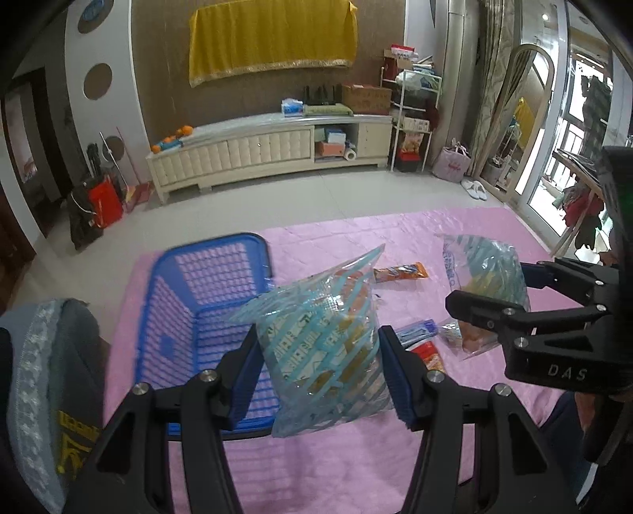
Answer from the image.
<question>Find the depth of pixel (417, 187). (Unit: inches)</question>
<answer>Close to 60 inches.</answer>
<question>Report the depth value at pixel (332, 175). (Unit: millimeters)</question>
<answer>Close to 1569 millimeters.</answer>
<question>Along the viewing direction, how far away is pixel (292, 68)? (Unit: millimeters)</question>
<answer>The camera is 1251 millimeters from pixel (292, 68).</answer>
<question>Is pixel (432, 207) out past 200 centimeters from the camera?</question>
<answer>Nope.</answer>
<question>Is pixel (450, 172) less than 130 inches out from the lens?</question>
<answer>Yep.</answer>
